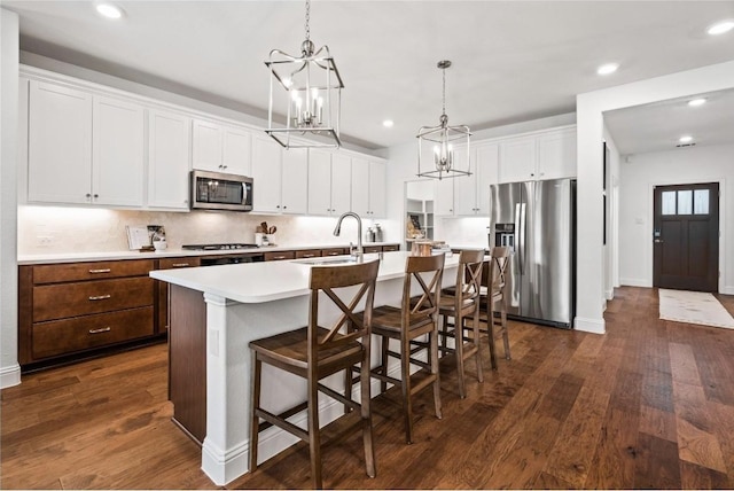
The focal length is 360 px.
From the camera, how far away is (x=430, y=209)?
21.0ft

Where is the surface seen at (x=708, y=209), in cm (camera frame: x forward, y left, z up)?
(644, -615, 65)

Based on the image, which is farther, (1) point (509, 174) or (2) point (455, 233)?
(2) point (455, 233)

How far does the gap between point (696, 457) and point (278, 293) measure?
2.24 meters

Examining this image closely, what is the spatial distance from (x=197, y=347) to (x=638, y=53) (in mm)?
4158

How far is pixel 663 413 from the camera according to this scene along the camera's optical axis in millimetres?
2234

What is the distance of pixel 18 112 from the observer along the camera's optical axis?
2.81 m

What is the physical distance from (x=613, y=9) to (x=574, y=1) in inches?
13.2

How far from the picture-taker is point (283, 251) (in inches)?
177

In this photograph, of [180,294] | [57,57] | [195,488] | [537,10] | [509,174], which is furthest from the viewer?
[509,174]

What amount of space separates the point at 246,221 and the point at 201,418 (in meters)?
3.34

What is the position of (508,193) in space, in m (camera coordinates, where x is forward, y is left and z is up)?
(4.62, -1.83, 0.67)

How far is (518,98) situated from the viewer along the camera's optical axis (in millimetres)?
4238

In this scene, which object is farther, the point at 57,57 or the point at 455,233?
the point at 455,233

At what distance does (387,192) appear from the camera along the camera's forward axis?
662 centimetres

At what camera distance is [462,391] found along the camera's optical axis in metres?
2.41

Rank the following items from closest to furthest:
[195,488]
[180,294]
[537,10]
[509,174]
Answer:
[195,488], [180,294], [537,10], [509,174]

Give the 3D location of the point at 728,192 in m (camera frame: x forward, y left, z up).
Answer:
(6.20, -6.28, 0.93)

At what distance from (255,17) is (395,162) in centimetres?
410

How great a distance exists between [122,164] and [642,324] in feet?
19.9

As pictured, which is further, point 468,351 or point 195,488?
point 468,351

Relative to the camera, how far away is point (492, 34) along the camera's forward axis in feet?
9.43

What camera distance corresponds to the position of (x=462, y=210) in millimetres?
5484
